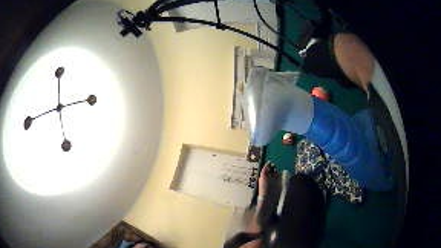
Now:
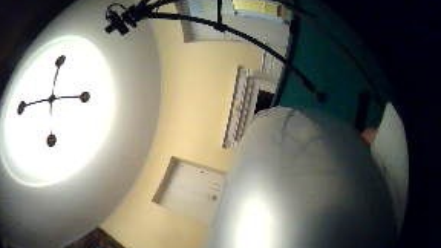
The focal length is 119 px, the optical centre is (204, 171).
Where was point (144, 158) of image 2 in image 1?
[156, 150]
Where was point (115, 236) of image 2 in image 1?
[139, 226]
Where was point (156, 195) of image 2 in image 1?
[173, 182]
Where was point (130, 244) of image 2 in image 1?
[155, 231]
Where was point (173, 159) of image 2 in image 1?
[185, 147]
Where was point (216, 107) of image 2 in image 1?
[220, 90]
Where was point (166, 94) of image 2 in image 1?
[167, 84]
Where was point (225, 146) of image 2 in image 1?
[234, 126]
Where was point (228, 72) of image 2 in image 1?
[226, 55]
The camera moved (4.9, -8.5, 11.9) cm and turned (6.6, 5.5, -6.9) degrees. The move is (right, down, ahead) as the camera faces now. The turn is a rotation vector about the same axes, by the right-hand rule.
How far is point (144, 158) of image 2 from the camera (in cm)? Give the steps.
Same point in image 1: (156, 150)
Lens distortion: too large to triangulate
Estimated depth ≈ 374.4 cm
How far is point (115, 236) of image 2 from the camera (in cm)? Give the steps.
Same point in image 1: (139, 226)
Lens distortion: too large to triangulate
Estimated depth ≈ 235.8 cm
